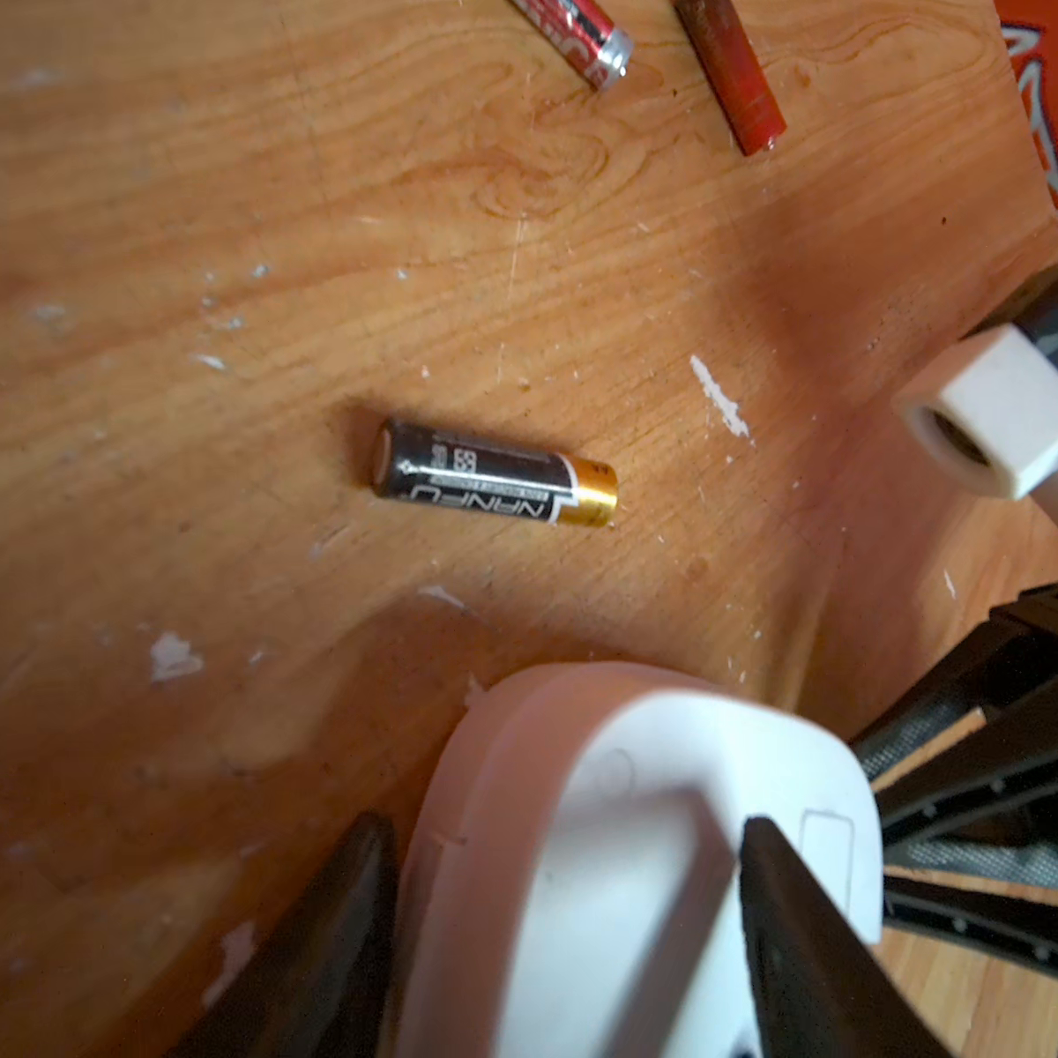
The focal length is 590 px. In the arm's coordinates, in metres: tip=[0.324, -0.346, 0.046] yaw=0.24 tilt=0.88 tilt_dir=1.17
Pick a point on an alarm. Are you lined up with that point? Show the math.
Alarm: at (632, 825)
Going straight down, the gripper lands at: (584, 847)
Gap right in the picture ≈ -0.003 m
Gap up in the picture ≈ 0.007 m
Picture right, in the arm's axes = (cos(yaw), sin(yaw)) = (cos(0.24), sin(0.24)) = (0.971, 0.238)
Picture up, in the arm's axes = (-sin(yaw), cos(yaw)) = (-0.238, 0.971)
Move = gap right × picture right + gap up × picture up = -0.003 × (0.971, 0.238) + 0.007 × (-0.238, 0.971) = (-0.005, 0.006) m
Target = tip + move = (0.324, -0.346) + (-0.005, 0.006) = (0.319, -0.340) m
Length of the move = √((-0.005)² + 0.006²) = 0.008 m
Lined up (within 0.02 m)? 0.008 < 0.02, so yes
